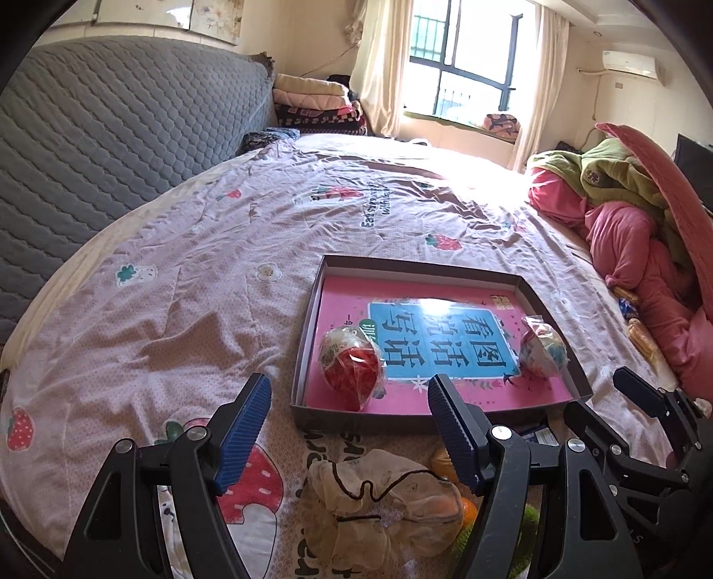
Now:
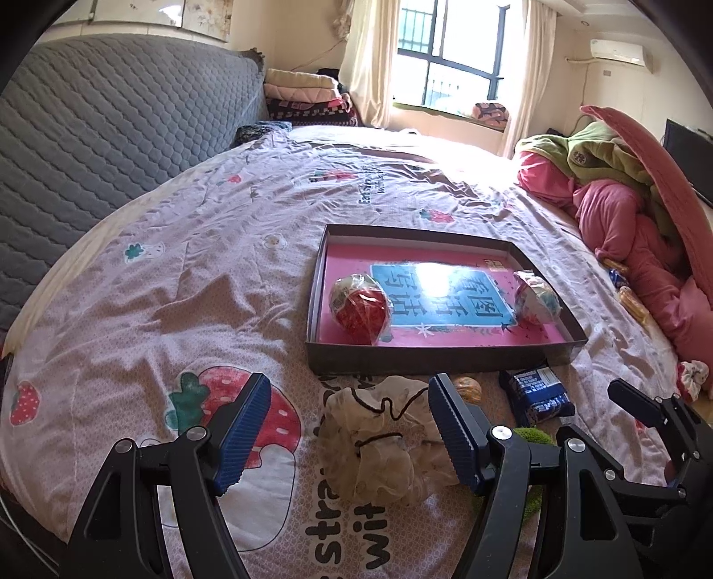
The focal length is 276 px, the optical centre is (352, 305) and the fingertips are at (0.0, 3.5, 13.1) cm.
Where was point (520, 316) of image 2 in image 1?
[524, 366]
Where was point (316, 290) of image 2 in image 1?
[307, 337]
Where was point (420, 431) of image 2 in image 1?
[402, 509]
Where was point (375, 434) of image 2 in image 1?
[353, 514]
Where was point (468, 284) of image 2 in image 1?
[471, 327]
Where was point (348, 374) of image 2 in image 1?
[335, 433]
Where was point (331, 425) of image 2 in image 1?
[312, 493]
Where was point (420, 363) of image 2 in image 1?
[411, 427]
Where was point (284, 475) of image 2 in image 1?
[265, 533]
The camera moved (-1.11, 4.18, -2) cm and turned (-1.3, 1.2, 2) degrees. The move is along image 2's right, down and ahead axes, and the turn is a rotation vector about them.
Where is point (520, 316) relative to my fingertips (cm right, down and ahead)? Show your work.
Same point in image 1: (524, 366)
Lens distortion: too large to triangulate
Depth by eye: about 28.1 cm
Right of the camera: about 19.7 cm
Down from the camera: about 1.3 cm
From the fingertips = (right, down, depth) - fingertips = (19.7, 1.3, 28.1) - (0.0, 3.5, 13.1) = (19.7, -2.2, 15.0) cm
Is that point where the fingertips would close? no
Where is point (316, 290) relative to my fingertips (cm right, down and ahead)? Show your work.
Same point in image 1: (307, 337)
Lens distortion: small
Corrected for the turn = (307, 337) rotated by (1.3, -1.2, -2) degrees = (302, 332)
Shift in y = 332 - 290 = 42 px
Pixels from centre = 332 - 305 = 27 px
Depth = (focal length * move down - pixels from centre * move ahead) / shift = (276 * 4.18 - 27 * (-2)) / 42 = (1153.68 - (-54)) / 42 = 1207.68 / 42 = 28.8 cm
Right of the camera = (x - centre x) * depth / focal length = (316 - 352) * 28.8 / 276 = -3.8 cm
Down from the camera = (y - centre y) * depth / focal length = (290 - 305) * 28.8 / 276 = -1.6 cm
From the fingertips = (right, down, depth) - fingertips = (-3.8, -1.6, 28.8) - (0.0, 3.5, 13.1) = (-3.8, -5.1, 15.7) cm
Is that point where the fingertips would close? no
